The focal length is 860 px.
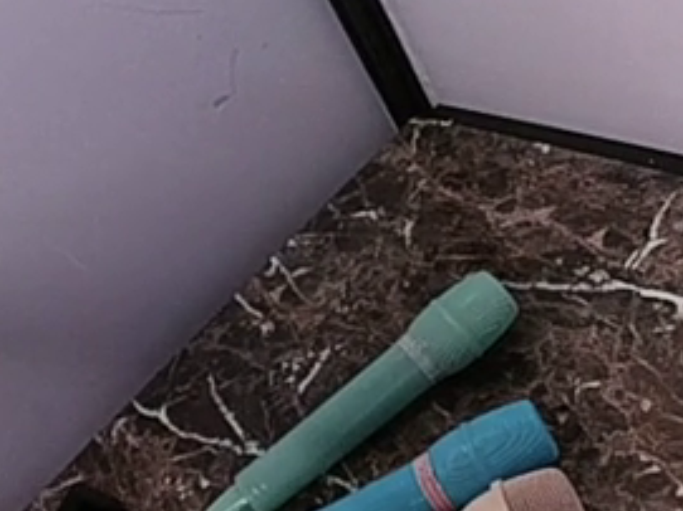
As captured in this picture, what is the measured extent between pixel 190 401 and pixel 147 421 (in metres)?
0.038

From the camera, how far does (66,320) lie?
66.9cm

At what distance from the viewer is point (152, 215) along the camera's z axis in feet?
2.268

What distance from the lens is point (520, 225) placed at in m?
0.598

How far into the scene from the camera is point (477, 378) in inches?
20.43

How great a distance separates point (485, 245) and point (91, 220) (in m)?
0.304

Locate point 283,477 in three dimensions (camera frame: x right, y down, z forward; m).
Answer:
(-0.035, 0.132, 0.503)

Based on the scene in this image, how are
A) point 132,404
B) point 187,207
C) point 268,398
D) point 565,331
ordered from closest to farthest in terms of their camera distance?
1. point 565,331
2. point 268,398
3. point 132,404
4. point 187,207

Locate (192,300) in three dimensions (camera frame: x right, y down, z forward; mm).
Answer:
(-127, 39, 735)

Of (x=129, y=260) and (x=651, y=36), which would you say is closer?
(x=651, y=36)

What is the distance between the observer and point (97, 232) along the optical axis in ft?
2.185

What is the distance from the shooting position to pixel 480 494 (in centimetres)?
42.5

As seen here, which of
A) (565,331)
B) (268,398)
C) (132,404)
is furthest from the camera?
(132,404)

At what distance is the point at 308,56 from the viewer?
2.440 feet

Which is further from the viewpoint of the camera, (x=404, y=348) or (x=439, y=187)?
(x=439, y=187)

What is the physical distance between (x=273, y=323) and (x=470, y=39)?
27.7 cm

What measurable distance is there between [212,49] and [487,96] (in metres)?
0.236

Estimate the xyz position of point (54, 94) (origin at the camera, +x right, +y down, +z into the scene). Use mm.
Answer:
(-216, -117, 616)

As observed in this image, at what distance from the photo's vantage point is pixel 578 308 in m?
0.521

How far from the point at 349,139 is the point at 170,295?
21.9cm

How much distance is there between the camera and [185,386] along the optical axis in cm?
64.2

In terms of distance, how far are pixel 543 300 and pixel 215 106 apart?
32.0 centimetres

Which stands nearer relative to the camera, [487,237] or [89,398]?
[487,237]
